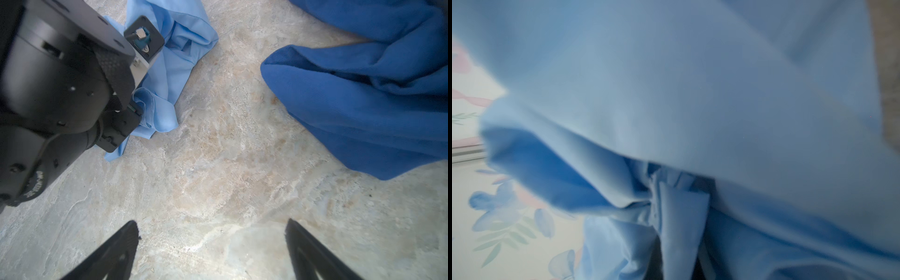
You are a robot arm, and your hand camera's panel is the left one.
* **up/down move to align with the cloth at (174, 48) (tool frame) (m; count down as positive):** -0.10
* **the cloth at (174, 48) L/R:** left
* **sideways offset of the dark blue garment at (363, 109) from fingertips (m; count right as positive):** +0.14
